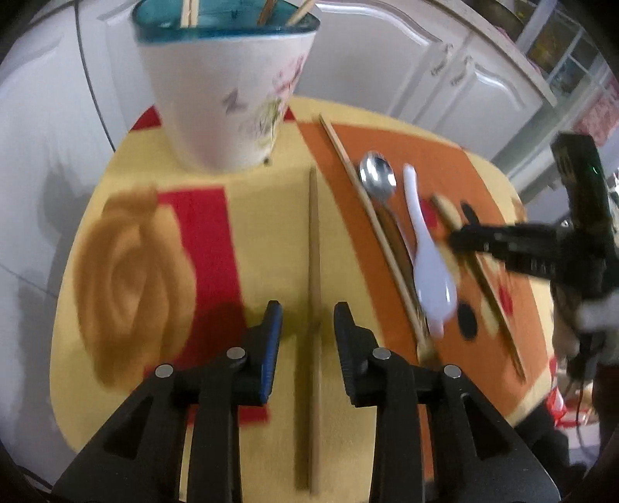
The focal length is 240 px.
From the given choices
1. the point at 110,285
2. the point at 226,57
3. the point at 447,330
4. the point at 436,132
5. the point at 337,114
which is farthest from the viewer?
the point at 436,132

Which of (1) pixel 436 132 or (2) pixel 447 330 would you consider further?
(1) pixel 436 132

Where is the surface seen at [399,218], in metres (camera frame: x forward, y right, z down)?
(0.191, 0.079, -0.030)

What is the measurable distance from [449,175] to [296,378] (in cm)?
27.4

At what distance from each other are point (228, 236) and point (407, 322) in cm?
13.7

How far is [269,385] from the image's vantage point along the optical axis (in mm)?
73

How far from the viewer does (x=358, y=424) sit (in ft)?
0.387

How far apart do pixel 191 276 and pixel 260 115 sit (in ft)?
0.357

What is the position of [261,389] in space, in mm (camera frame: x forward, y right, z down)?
(67, -15, 44)

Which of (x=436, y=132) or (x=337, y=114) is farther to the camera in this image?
(x=436, y=132)

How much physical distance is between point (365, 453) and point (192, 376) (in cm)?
12.4

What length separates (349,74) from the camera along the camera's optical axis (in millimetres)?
434

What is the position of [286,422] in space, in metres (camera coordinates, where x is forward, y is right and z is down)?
(0.112, -0.011, 0.097)

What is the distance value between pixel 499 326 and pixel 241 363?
0.238 meters

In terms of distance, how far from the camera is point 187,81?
0.285ft

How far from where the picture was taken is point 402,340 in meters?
0.147

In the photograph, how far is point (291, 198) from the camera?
0.574 ft

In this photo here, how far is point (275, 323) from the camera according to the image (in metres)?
0.101

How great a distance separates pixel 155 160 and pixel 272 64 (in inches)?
5.27

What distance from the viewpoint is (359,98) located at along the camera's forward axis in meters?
0.499

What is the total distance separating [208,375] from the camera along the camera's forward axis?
0.066 m

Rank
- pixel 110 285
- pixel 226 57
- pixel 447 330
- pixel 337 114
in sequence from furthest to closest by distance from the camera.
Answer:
pixel 337 114, pixel 447 330, pixel 110 285, pixel 226 57
